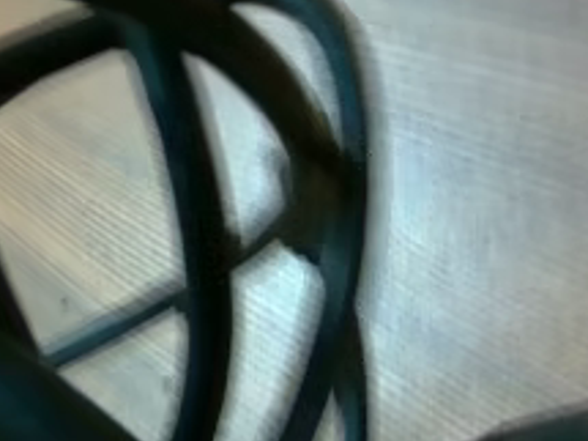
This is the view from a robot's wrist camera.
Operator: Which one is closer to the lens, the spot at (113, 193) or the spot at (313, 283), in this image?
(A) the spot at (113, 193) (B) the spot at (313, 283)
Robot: B
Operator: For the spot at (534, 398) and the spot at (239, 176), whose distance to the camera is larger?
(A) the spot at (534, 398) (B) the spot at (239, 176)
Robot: B
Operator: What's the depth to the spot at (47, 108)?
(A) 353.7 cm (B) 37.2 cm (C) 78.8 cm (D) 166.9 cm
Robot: B
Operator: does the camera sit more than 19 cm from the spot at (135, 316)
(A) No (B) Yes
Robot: B
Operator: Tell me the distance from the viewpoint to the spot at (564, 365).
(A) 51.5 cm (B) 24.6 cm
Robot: B
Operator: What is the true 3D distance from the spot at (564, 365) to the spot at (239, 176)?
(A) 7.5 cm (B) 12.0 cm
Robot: B
